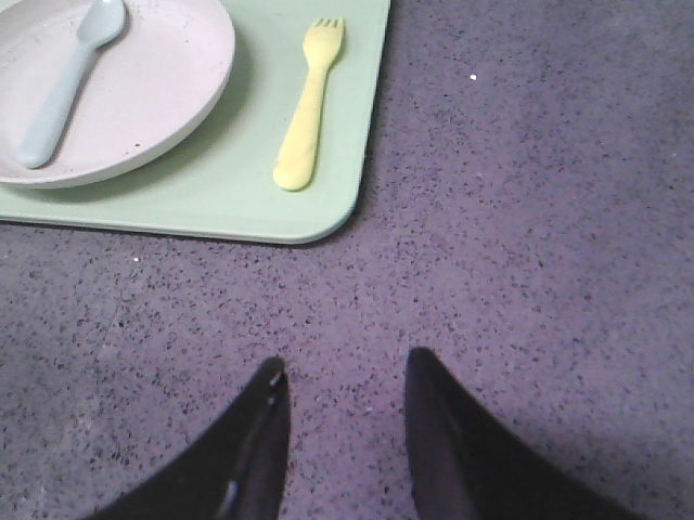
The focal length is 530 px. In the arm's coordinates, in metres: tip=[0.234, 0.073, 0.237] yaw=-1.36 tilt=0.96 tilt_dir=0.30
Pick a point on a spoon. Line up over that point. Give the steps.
Spoon: pixel (102, 24)
Where the gripper would land: (399, 497)
Offset right in the image ≈ -0.188 m
Offset up in the image ≈ 0.314 m
Image right, in the arm's axes = (cos(yaw), sin(yaw)) = (cos(-1.36), sin(-1.36)) = (0.209, -0.978)
Image up, in the arm's axes = (-sin(yaw), cos(yaw)) = (0.978, 0.209)
Move = offset right * image right + offset up * image up = -0.188 * (0.209, -0.978) + 0.314 * (0.978, 0.209) = (0.268, 0.249) m
Target = tip + move = (0.234, 0.073) + (0.268, 0.249) = (0.502, 0.322) m
Length of the move = sqrt(0.268^2 + 0.249^2) = 0.366 m
Lined up before moving (within 0.02 m)? 0.366 >= 0.02, so no
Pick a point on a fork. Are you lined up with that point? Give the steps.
Fork: pixel (293, 172)
Where the gripper would land: (399, 497)
Offset right in the image ≈ -0.048 m
Offset up in the image ≈ 0.173 m
Image right, in the arm's axes = (cos(yaw), sin(yaw)) = (cos(-1.36), sin(-1.36)) = (0.209, -0.978)
Image up, in the arm's axes = (-sin(yaw), cos(yaw)) = (0.978, 0.209)
Move = offset right * image right + offset up * image up = -0.048 * (0.209, -0.978) + 0.173 * (0.978, 0.209) = (0.159, 0.083) m
Target = tip + move = (0.234, 0.073) + (0.159, 0.083) = (0.393, 0.156) m
Length of the move = sqrt(0.159^2 + 0.083^2) = 0.179 m
Lined up (within 0.02 m)? 0.179 >= 0.02, so no
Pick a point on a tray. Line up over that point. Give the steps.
Tray: pixel (210, 189)
Where the gripper would land: (399, 497)
Offset right in the image ≈ -0.099 m
Offset up in the image ≈ 0.169 m
Image right, in the arm's axes = (cos(yaw), sin(yaw)) = (cos(-1.36), sin(-1.36)) = (0.209, -0.978)
Image up, in the arm's axes = (-sin(yaw), cos(yaw)) = (0.978, 0.209)
Move = offset right * image right + offset up * image up = -0.099 * (0.209, -0.978) + 0.169 * (0.978, 0.209) = (0.145, 0.132) m
Target = tip + move = (0.234, 0.073) + (0.145, 0.132) = (0.379, 0.205) m
Length of the move = sqrt(0.145^2 + 0.132^2) = 0.196 m
Lined up before moving (within 0.02 m)? 0.196 >= 0.02, so no
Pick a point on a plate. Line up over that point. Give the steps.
Plate: pixel (155, 83)
Where the gripper would land: (399, 497)
Offset right in the image ≈ -0.146 m
Offset up in the image ≈ 0.260 m
Image right, in the arm's axes = (cos(yaw), sin(yaw)) = (cos(-1.36), sin(-1.36)) = (0.209, -0.978)
Image up, in the arm's axes = (-sin(yaw), cos(yaw)) = (0.978, 0.209)
Move = offset right * image right + offset up * image up = -0.146 * (0.209, -0.978) + 0.260 * (0.978, 0.209) = (0.224, 0.197) m
Target = tip + move = (0.234, 0.073) + (0.224, 0.197) = (0.458, 0.270) m
Length of the move = sqrt(0.224^2 + 0.197^2) = 0.298 m
Lined up before moving (within 0.02 m)? 0.298 >= 0.02, so no
